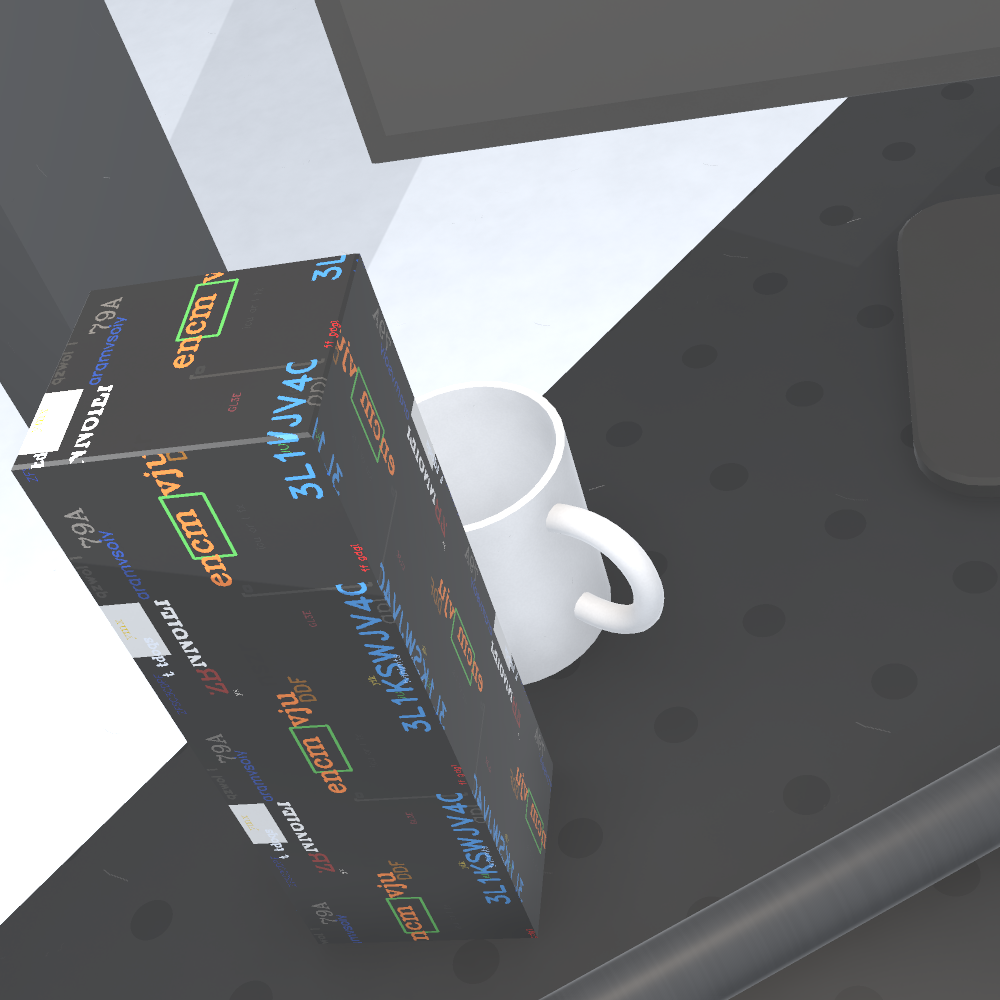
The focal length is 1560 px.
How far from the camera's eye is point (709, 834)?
49.0 centimetres

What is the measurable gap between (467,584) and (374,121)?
21.0 cm

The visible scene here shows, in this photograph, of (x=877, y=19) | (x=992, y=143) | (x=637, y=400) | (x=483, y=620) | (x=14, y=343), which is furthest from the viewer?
(x=14, y=343)

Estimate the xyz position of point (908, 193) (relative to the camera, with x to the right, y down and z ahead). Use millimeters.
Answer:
(181, -136, 691)

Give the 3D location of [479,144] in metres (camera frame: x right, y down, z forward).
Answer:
(-0.007, -0.130, 0.570)

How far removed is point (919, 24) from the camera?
514 mm

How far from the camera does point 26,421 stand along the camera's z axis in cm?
210.5

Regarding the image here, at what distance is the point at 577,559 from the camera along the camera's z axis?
531 mm

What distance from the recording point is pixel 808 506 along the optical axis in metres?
0.576

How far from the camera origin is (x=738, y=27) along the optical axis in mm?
523

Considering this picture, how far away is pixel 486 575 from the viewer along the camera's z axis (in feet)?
1.672

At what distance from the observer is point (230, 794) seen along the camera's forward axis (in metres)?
0.437

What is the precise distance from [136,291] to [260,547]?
76mm

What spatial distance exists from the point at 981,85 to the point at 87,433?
1.743 feet

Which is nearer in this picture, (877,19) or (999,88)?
(877,19)

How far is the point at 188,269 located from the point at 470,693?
1468 millimetres

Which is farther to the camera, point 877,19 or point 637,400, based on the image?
point 637,400

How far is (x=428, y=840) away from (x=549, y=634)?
0.112 meters

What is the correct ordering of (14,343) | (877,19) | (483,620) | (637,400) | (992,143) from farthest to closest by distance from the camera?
(14,343) > (992,143) > (637,400) > (877,19) > (483,620)

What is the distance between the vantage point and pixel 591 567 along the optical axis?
0.543 meters

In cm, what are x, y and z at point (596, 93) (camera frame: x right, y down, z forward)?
(3.4, -14.3, 54.8)

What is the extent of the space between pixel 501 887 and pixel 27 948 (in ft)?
0.575

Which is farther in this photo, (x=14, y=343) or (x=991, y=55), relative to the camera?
(x=14, y=343)
